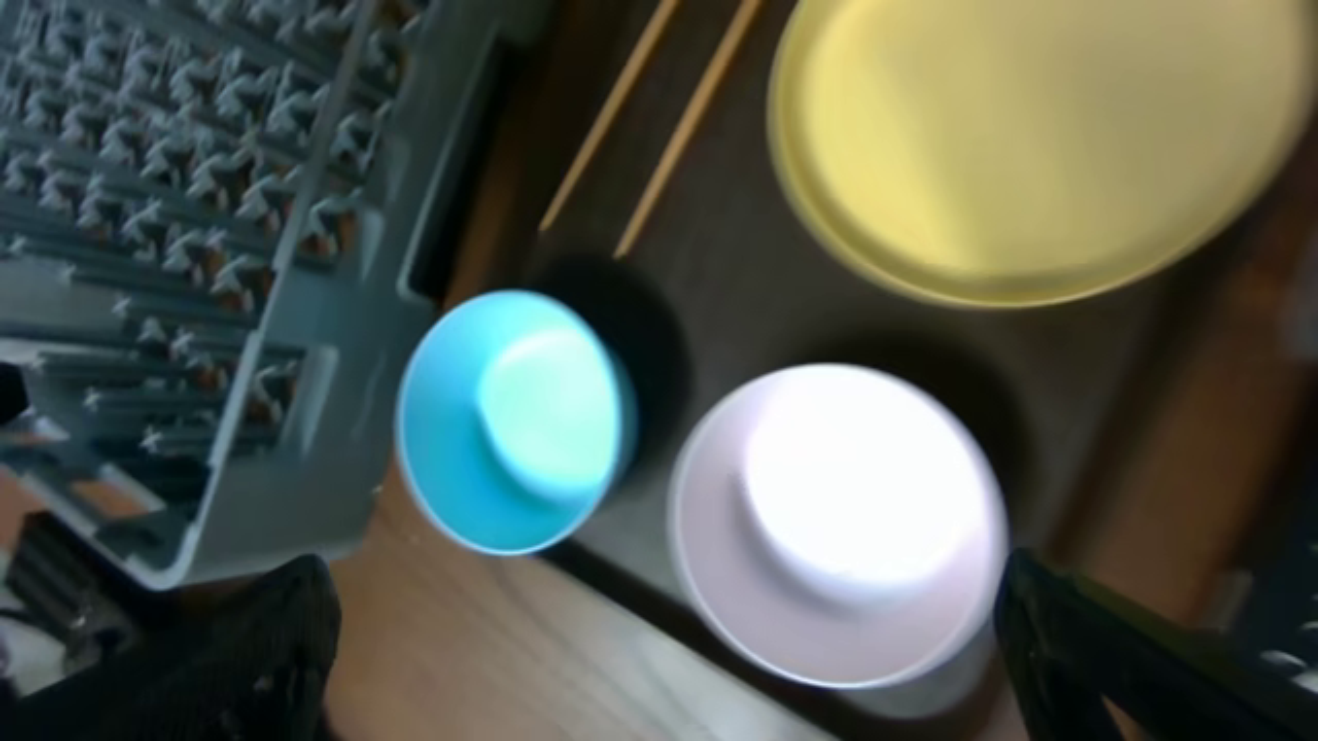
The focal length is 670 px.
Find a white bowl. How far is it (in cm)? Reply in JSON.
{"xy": [839, 521], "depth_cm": 28.4}
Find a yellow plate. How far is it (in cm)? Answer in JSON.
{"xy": [1022, 143], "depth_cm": 27.1}
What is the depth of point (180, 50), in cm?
47.9
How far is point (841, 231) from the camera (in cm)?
28.8
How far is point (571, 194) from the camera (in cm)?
35.3
